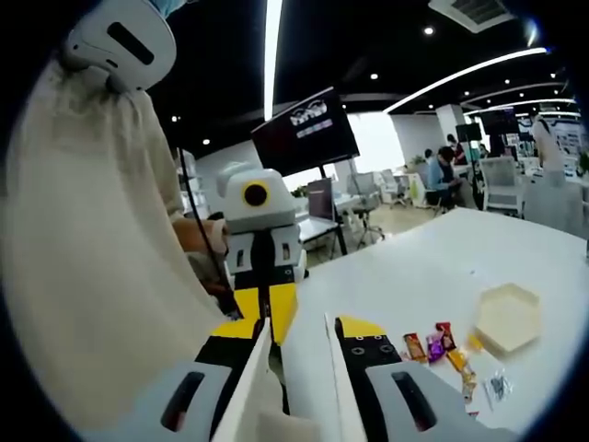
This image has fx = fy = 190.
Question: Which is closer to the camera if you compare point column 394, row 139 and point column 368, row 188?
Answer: point column 368, row 188

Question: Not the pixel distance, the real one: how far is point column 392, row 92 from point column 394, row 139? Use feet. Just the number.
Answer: 5.7

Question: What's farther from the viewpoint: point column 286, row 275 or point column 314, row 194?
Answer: point column 314, row 194

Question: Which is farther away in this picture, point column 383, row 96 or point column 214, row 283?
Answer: point column 383, row 96

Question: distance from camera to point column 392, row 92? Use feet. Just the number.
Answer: 10.7

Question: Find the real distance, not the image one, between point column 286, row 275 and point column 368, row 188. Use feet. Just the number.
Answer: 10.3

